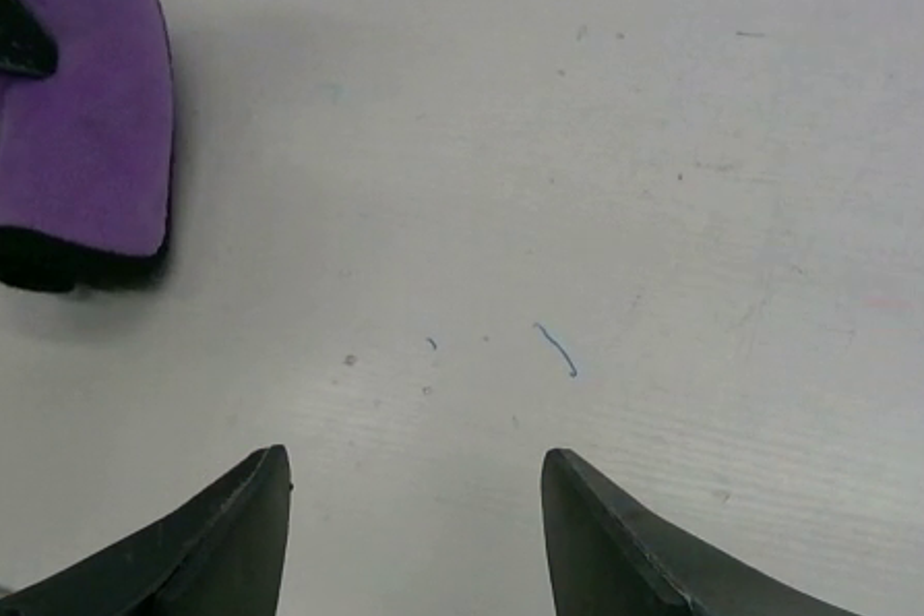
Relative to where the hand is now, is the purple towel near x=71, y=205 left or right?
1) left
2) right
1

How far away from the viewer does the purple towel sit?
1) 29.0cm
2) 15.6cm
1

